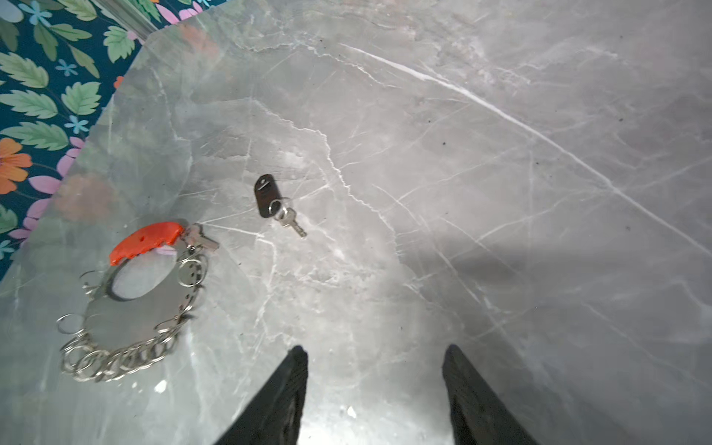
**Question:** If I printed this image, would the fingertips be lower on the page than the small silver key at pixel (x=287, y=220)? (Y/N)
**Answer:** Y

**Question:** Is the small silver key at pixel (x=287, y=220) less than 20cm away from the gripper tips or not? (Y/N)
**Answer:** Y

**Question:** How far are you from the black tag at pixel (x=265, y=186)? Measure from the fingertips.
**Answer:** 19cm

